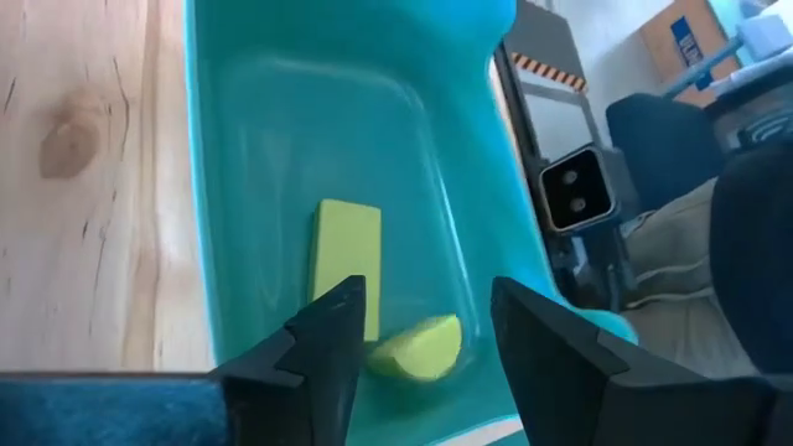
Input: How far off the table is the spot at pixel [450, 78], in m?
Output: Measured up from the table, the spot at pixel [450, 78] is at 0.032 meters.
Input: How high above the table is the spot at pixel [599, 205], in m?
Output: Relative to the table, the height of the spot at pixel [599, 205] is 0.042 meters.
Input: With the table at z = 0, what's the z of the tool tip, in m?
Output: To bring its tips level with the table, the hand must descend 0.085 meters.
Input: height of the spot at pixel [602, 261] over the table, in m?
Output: The spot at pixel [602, 261] is 0.025 meters above the table.
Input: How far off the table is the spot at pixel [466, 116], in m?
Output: Measured up from the table, the spot at pixel [466, 116] is at 0.033 meters.
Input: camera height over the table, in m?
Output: The lens's height over the table is 0.178 meters.
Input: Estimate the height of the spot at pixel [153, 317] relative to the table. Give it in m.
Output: Measured up from the table, the spot at pixel [153, 317] is at 0.000 meters.
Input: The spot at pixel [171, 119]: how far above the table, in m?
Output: Measured up from the table, the spot at pixel [171, 119] is at 0.000 meters.
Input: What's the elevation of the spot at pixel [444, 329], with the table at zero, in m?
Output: Relative to the table, the height of the spot at pixel [444, 329] is 0.028 meters.
